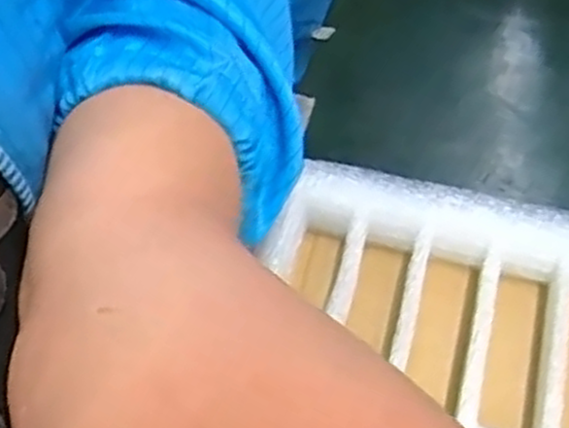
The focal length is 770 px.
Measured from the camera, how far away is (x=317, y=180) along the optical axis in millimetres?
293

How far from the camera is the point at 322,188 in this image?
0.292 m

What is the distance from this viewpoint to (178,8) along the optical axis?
23.6 cm

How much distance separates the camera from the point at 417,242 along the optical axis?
0.287 meters

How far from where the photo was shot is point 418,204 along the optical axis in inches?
11.20

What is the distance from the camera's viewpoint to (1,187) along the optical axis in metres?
0.190
